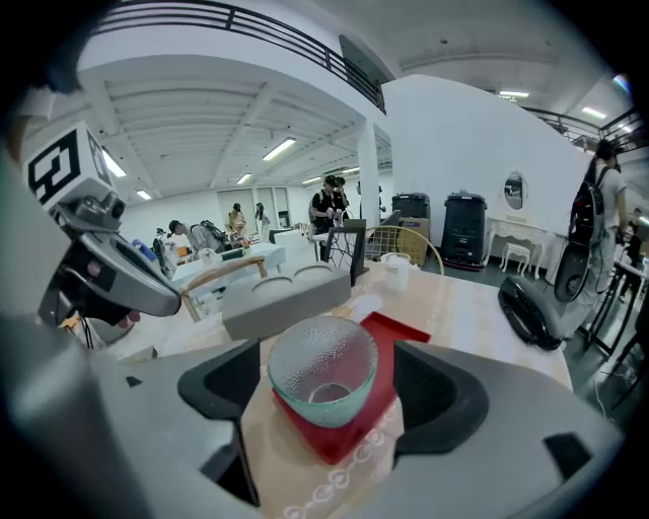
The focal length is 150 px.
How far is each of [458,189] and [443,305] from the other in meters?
2.747

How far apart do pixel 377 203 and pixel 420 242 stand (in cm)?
91.7

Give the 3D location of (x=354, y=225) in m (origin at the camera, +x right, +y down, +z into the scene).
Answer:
(0.084, -0.111, 0.421)

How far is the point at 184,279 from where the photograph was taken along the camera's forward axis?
123.0cm

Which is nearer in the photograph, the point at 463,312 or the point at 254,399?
the point at 254,399

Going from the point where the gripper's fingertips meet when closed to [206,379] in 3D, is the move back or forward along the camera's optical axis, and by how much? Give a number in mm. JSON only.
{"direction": "back", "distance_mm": 72}

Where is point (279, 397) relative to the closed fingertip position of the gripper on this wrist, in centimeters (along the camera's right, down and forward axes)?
(-4.4, 9.7, 3.0)

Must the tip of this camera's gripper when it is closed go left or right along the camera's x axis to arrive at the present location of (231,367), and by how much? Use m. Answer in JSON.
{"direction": "left", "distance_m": 0.031}

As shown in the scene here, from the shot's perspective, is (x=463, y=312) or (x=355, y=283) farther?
(x=355, y=283)

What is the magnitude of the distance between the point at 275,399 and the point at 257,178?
214.41 inches

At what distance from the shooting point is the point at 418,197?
1.891m

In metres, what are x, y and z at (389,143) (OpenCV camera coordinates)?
(1.409, -2.622, 2.656)

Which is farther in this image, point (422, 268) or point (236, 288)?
point (422, 268)

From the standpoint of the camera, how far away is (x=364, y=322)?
238 millimetres

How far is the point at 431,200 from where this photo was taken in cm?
214.9

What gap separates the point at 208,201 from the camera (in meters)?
4.081

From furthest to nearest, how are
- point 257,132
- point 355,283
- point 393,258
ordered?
point 257,132 → point 355,283 → point 393,258

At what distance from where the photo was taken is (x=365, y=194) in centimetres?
224.3

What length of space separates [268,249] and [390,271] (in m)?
1.759

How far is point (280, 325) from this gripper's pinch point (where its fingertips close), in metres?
0.161

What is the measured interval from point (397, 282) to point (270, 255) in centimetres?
174.4

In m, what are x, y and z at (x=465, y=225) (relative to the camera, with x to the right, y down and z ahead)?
(1.849, -0.513, 1.554)

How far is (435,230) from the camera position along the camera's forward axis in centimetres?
222.8

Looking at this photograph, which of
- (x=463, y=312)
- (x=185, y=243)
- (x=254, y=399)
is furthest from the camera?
(x=185, y=243)

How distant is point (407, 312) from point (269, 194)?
5341 millimetres

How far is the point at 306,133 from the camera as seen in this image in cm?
245.7

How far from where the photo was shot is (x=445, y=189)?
1.948 m
